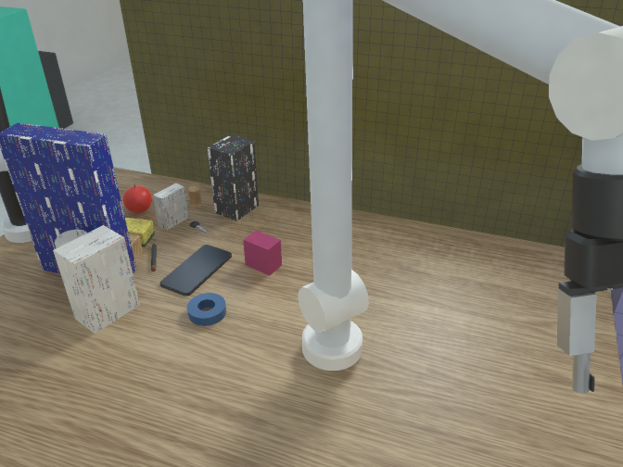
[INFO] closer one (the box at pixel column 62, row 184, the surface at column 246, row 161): The box at pixel column 62, row 184.
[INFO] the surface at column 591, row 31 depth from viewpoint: 17.0 in.
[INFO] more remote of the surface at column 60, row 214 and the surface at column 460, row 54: The surface at column 460, row 54.
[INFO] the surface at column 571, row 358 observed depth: 37.9 in.
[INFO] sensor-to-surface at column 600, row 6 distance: 45.6 in.
